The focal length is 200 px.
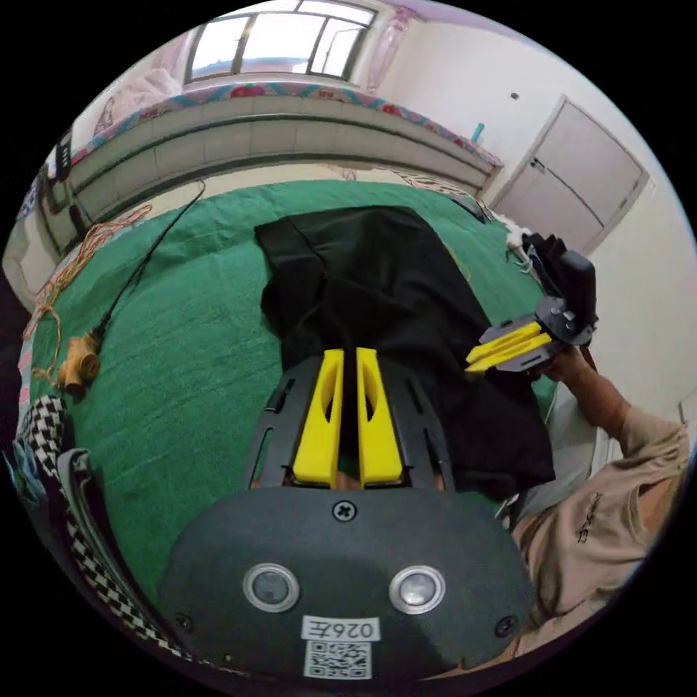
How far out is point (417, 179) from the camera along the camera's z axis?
747 mm

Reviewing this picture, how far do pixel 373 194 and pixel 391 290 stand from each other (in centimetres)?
40.6

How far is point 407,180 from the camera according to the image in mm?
698

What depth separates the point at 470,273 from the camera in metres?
0.446

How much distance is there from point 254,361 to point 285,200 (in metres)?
0.395

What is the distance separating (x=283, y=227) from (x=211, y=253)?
145mm

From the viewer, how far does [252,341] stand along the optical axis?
0.803ft

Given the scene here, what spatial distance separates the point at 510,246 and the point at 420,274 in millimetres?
702

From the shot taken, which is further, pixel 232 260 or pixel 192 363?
pixel 232 260

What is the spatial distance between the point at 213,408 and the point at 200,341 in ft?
0.301

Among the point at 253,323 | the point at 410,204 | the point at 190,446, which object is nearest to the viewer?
the point at 190,446

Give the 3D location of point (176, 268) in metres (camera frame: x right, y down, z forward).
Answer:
(-0.317, -0.158, 0.267)

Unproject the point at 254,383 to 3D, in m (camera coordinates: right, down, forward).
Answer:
(-0.115, 0.033, 0.225)

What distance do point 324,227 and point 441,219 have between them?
0.465 m

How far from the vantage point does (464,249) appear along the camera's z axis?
0.500m

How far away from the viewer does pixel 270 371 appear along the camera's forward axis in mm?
236

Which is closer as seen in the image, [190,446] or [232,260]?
[190,446]

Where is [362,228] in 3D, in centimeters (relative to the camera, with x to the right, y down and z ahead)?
(2.2, -25.2, 36.0)

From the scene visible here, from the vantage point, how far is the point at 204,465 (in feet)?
0.576

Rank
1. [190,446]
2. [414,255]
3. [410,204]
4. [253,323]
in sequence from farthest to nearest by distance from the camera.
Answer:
[410,204], [414,255], [253,323], [190,446]

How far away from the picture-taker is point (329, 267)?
11.83 inches

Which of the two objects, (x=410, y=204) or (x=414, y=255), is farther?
(x=410, y=204)

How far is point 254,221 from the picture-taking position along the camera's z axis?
1.112ft
